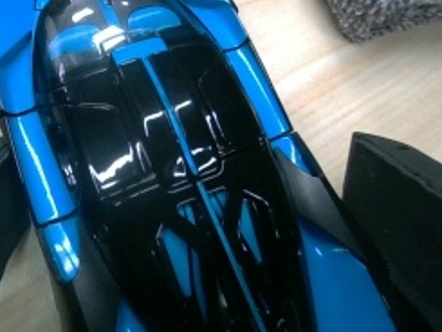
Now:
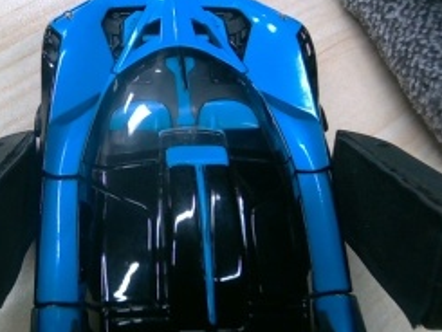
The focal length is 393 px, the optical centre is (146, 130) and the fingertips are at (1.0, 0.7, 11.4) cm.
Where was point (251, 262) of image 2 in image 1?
[200, 99]
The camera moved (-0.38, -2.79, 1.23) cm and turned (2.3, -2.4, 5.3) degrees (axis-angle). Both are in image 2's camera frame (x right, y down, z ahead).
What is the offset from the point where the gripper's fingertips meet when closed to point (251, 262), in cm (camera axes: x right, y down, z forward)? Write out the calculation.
Match in image 1: (200, 99)
Lens distortion: small
With the camera's turn undone = (200, 99) rotated by (-2.3, 2.4, -5.3) degrees = (214, 109)
Parallax in y = 109 - 262 = -153 px
Pixels from centre = 109 - 130 = -21 px
Depth = (focal length × move down - pixels from centre × move ahead) / parallax = (393 × (-2.79) - (-21) × 1.23) / (-153) = (-1096.47 - (-25.83)) / (-153) = -1070.64 / (-153) = 7.0 cm
Right of the camera = (x - centre x) × depth / focal length = (251 - 146) × 7.0 / 393 = 1.9 cm
Down from the camera = (y - centre y) × depth / focal length = (262 - 130) × 7.0 / 393 = 2.4 cm
From the fingertips = (right, down, depth) - fingertips = (1.9, 2.4, 7.0) - (1.0, 0.7, 11.4) = (0.9, 1.7, -4.4) cm
Between the fingers? maybe
